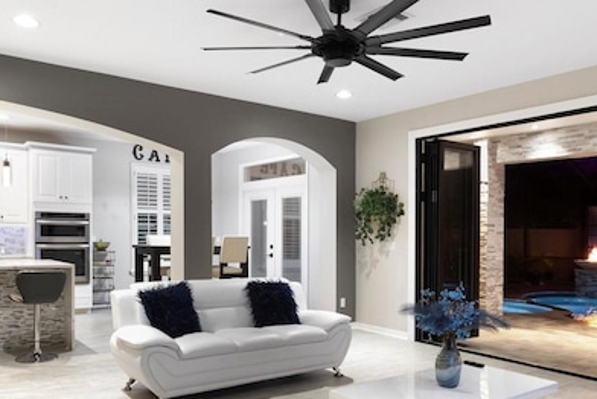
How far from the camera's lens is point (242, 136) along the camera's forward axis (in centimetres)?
647

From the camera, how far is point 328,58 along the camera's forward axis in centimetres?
353

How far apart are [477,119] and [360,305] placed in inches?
114

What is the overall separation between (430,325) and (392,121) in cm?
432

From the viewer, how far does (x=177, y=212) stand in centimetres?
601

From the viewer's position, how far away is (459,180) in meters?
7.01

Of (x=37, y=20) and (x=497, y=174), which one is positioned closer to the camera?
(x=37, y=20)

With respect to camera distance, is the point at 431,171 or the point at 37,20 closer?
the point at 37,20

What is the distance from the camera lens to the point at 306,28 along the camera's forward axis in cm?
429

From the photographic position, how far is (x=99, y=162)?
900cm

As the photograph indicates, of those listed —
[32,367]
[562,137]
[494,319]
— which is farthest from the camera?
[562,137]

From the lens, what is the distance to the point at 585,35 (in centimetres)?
439

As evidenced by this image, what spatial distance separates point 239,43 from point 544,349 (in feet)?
15.7

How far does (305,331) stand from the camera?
15.2 feet

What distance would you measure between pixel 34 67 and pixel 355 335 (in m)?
4.71

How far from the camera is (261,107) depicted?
21.7 ft

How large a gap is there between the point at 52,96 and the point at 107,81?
0.57 m

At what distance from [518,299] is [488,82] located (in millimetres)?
6941

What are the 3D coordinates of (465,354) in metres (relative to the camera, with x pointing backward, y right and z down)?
(-5.92, 1.83, 1.70)

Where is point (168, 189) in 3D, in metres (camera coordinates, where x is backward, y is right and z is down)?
(-9.76, -2.37, -0.17)

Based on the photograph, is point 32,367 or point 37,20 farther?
point 32,367

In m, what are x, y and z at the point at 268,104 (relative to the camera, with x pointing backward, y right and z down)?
(-6.64, -0.37, -1.15)

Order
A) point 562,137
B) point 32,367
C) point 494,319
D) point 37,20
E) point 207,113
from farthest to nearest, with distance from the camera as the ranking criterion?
point 562,137
point 207,113
point 32,367
point 37,20
point 494,319
